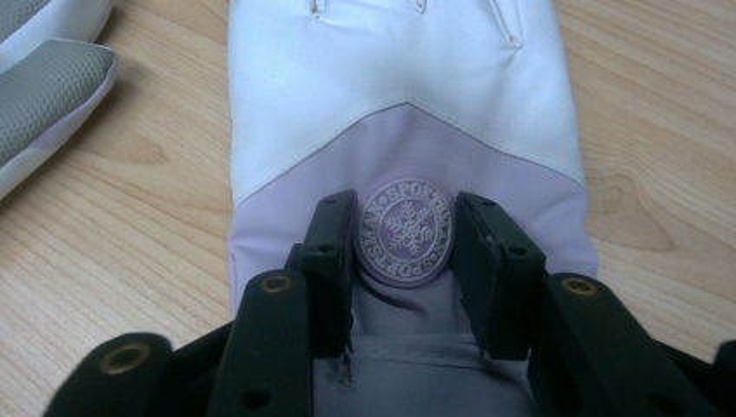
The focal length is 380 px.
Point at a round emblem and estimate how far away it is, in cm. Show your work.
Pixel: (405, 230)
Edges: (405, 179), (405, 285)
Span in the image = 285 − 179 = 106 px
Physical span ≈ 2.7 cm
Depth = focal length × physical span / span in the image = 380 × 2.7 / 106 = 9.7 cm
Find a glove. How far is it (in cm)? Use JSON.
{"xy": [58, 70], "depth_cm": 12.4}
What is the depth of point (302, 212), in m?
0.097
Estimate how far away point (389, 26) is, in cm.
10.6
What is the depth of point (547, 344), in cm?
6.6
